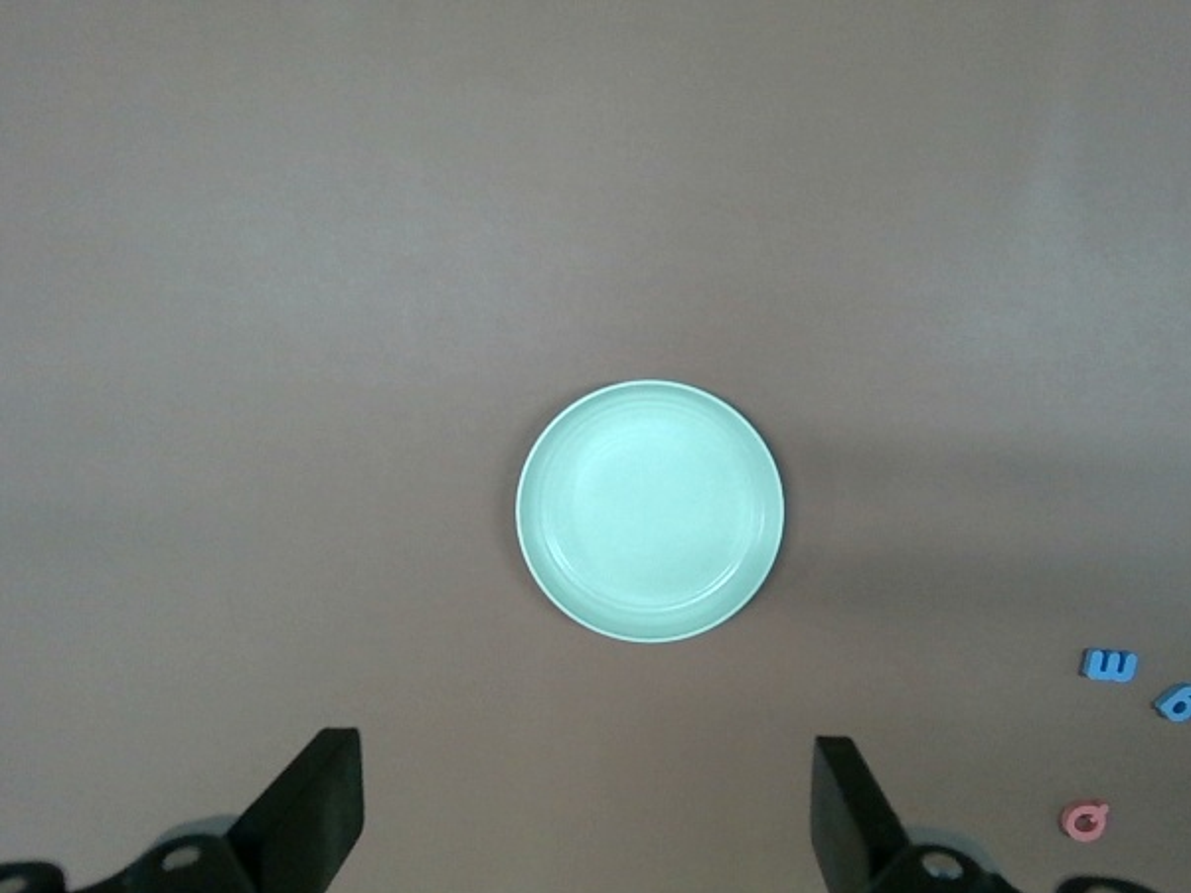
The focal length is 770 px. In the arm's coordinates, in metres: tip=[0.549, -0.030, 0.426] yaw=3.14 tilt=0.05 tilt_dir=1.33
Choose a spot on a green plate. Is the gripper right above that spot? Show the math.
Green plate: pixel (652, 508)
Where the gripper would land: (631, 489)
Gap right in the picture ≈ 0.016 m
Gap up in the picture ≈ -0.016 m
Picture right, in the arm's axes = (cos(yaw), sin(yaw)) = (cos(3.14), sin(3.14)) = (-1.000, 0.002)
Picture up, in the arm's axes = (-sin(yaw), cos(yaw)) = (-0.002, -1.000)
Move = gap right · picture right + gap up · picture up = 0.016 · (-1.000, 0.002) + (-0.016) · (-0.002, -1.000) = (-0.016, 0.016) m
New position = tip + move = (0.549, -0.030) + (-0.016, 0.016) = (0.533, -0.014) m
Distance to move = √((-0.016)² + 0.016²) = 0.023 m
Lined up (within 0.02 m)? 0.023 ≥ 0.02, so no
